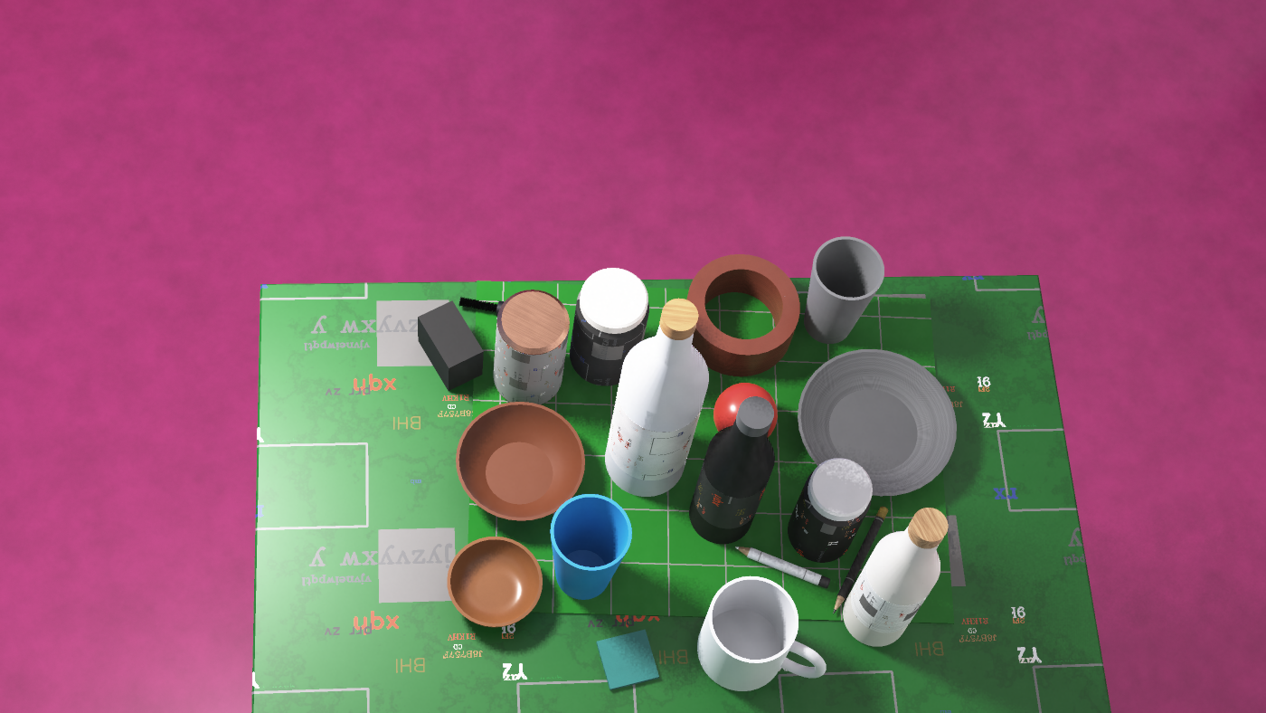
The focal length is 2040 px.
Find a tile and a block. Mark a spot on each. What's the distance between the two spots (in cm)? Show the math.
Tile: at (628, 660), depth: about 183.9 cm
Block: at (450, 346), depth: about 190.7 cm
Gap in the image plane: about 32.9 cm
Depth gap = 190.7 - 183.9 = 6.8 cm
Total distance = sqrt(gap in the image plane^2 + depth gap^2) = sqrt(32.9^2 + 6.8^2) = 33.6 cm
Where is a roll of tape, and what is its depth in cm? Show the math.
Position in the image: (755, 285)
Edge pixels: (737, 255), (752, 375)
Apparent span = sqrt((752 - 737)^2 + (375 - 255)^2) = 121 px
Real span: about 11.8 cm
Depth = focal length * real span / apparent span = 2040 * 11.8 / 121 = 198.9 cm
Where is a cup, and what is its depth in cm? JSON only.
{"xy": [845, 278], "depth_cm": 197.8}
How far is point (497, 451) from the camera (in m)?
1.915
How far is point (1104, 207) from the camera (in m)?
3.165
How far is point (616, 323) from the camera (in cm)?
184.9
